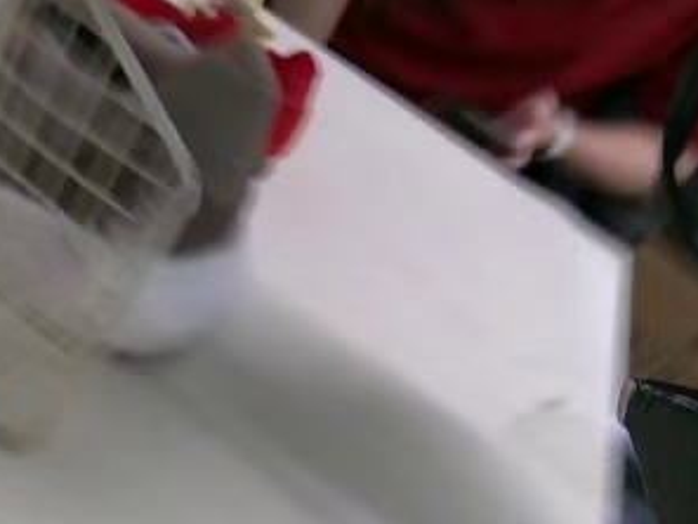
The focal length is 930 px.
Depth reading at the spot at pixel (465, 152)?
Answer:
about 680mm
Which is farther out, the spot at pixel (140, 414) or the spot at pixel (600, 376)?
Answer:
the spot at pixel (600, 376)
Which of the spot at pixel (55, 350) and the spot at pixel (505, 501) is at the greater distance from the camera?
Answer:
the spot at pixel (505, 501)
